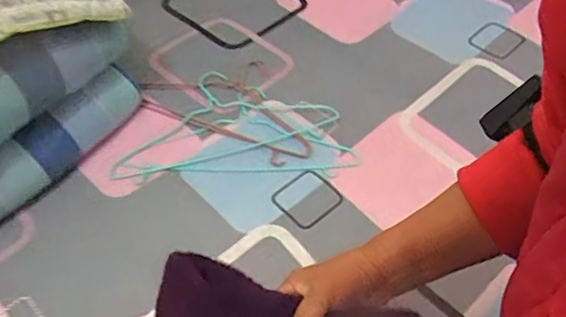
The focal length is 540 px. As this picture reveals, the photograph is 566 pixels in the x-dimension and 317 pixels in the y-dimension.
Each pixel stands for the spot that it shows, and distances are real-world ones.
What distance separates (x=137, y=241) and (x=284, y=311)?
1.546 ft

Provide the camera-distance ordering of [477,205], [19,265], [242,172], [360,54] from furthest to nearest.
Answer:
[360,54], [242,172], [19,265], [477,205]

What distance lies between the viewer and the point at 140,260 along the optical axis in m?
0.87

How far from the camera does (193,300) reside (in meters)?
0.48

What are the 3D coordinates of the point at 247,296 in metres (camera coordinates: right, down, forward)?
(-0.032, 0.126, 0.491)

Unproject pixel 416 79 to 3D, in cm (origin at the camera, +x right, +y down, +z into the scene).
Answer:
(30.6, -18.0, 123.8)

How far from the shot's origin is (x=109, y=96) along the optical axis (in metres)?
1.02

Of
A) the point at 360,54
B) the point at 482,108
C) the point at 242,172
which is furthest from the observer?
the point at 360,54

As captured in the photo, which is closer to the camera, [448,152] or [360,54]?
[448,152]

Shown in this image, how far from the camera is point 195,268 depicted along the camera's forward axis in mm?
508

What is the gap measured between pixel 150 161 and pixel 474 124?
2.097ft

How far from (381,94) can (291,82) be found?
20.8cm

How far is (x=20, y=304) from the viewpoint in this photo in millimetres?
835

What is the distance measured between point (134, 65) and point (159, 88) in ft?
0.25

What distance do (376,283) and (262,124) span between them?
0.64 m

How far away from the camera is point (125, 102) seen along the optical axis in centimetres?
105.9

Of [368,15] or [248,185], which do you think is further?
[368,15]

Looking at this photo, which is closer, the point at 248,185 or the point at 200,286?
the point at 200,286

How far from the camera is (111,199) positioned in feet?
3.15

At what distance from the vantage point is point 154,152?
40.92 inches

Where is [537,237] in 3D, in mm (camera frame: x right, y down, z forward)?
(147, 46, 313)

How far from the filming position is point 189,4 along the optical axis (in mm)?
1302

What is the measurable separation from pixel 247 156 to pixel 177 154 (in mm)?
135
